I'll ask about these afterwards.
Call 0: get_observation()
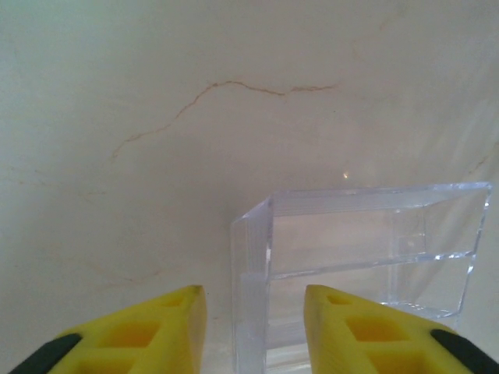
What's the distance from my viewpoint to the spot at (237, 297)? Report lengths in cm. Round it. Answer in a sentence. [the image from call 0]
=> The estimated depth of the spot at (237, 297) from the camera is 18 cm.
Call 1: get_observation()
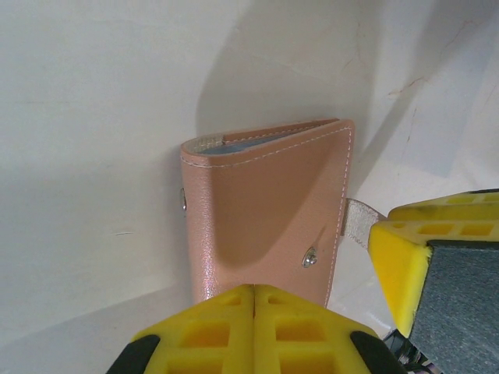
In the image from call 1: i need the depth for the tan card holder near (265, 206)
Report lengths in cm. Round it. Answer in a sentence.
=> The distance from the camera to the tan card holder near (265, 206) is 10 cm.
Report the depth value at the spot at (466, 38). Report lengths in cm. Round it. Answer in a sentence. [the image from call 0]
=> The scene depth at the spot at (466, 38) is 20 cm.
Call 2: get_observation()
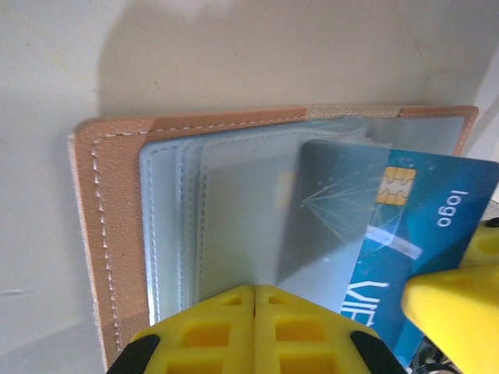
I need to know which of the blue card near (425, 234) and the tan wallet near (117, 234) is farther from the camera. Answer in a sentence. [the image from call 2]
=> Comparing the blue card near (425, 234) with the tan wallet near (117, 234), the object at greater depth is the blue card.
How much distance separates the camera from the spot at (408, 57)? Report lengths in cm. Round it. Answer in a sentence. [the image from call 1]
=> Seen from the camera, the spot at (408, 57) lies at a depth of 15 cm.
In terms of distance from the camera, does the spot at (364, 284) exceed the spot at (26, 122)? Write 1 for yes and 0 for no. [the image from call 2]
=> 1
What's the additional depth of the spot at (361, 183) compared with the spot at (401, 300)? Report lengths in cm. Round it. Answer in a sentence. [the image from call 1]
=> Seen from the camera, the spot at (361, 183) lies further off than the spot at (401, 300) by about 6 cm.
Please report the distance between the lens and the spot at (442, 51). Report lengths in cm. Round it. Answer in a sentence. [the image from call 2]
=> Along the camera's viewing axis, the spot at (442, 51) is 12 cm out.
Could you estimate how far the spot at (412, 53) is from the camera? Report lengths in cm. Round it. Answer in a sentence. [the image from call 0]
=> Along the camera's viewing axis, the spot at (412, 53) is 19 cm out.
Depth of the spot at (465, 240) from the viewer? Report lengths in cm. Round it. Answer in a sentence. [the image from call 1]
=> The camera is separated from the spot at (465, 240) by 9 cm.
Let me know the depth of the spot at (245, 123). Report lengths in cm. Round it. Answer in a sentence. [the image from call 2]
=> Measured from the camera, the spot at (245, 123) is 7 cm away.
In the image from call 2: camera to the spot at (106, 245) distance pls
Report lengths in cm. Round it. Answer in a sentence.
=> From the lens, the spot at (106, 245) is about 6 cm away.
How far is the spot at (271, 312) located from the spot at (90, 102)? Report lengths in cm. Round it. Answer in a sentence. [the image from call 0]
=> The straight-line distance between the spot at (271, 312) and the spot at (90, 102) is 15 cm.
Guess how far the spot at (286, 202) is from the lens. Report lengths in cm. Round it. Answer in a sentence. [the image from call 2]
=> Measured from the camera, the spot at (286, 202) is 9 cm away.
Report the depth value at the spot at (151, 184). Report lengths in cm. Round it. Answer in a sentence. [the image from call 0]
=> The spot at (151, 184) is at a depth of 16 cm.
